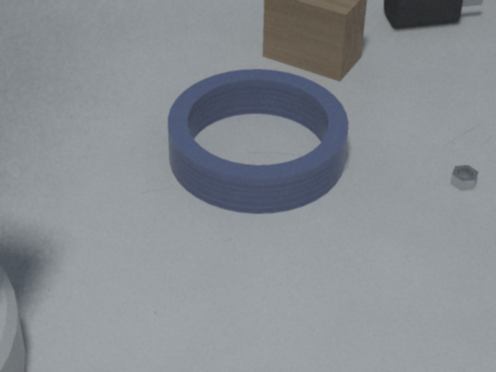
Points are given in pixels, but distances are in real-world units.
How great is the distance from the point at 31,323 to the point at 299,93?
0.203 m

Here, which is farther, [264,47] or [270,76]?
[264,47]

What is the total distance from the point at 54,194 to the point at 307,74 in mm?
179

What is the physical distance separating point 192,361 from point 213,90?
0.178 metres

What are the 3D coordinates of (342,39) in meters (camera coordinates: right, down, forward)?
(0.055, -0.086, 0.627)

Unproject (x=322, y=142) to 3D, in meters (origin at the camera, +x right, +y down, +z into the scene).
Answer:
(0.039, -0.023, 0.562)

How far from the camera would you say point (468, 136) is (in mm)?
608

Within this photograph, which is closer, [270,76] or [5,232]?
[5,232]

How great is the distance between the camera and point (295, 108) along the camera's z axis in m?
0.609

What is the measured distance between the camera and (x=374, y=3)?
71.7 centimetres

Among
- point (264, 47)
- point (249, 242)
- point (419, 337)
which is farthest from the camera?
point (264, 47)

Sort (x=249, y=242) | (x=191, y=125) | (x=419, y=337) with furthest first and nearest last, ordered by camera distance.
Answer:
(x=191, y=125) → (x=249, y=242) → (x=419, y=337)

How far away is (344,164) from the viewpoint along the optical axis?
0.582 m

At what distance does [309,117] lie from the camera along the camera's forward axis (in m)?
0.604

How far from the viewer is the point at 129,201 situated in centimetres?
56.1

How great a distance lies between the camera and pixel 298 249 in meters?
0.535

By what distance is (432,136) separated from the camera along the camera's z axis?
60.7cm

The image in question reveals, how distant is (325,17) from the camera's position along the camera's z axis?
24.57 inches

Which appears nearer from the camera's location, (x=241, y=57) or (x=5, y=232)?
(x=5, y=232)

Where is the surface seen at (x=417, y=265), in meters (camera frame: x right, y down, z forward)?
(0.084, 0.039, 0.528)

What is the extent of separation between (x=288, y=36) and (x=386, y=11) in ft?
0.289

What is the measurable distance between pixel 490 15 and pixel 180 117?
248 mm

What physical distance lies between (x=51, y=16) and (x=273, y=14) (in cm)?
15.4
